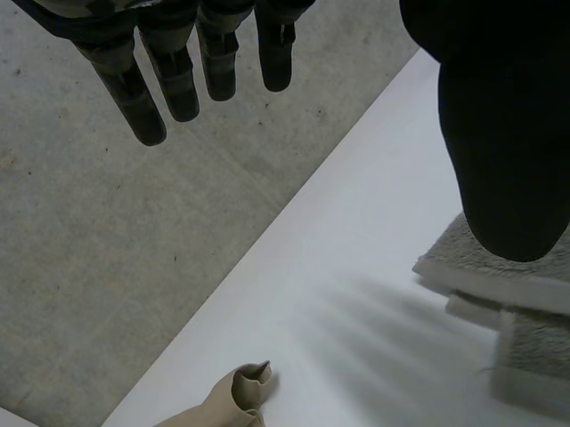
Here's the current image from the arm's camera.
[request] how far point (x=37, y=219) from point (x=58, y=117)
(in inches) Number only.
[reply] 7
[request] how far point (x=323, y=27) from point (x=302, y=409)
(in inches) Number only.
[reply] 28
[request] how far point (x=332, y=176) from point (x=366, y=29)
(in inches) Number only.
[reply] 15
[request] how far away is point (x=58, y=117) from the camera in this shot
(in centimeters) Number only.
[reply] 58
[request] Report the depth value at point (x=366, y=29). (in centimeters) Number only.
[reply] 77
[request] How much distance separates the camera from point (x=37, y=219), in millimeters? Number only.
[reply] 579
